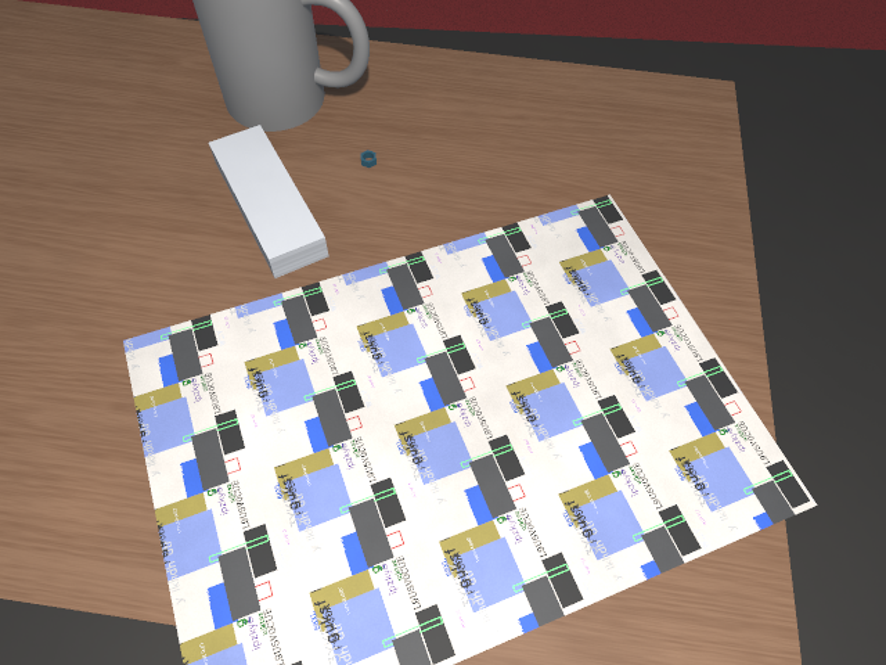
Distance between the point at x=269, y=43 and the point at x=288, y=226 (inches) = 4
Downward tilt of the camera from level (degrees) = 60
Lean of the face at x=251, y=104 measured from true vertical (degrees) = 0
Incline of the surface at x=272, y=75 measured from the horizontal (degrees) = 90
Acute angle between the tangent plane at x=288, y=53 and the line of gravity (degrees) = 0
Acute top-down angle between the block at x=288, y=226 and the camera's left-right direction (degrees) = 61
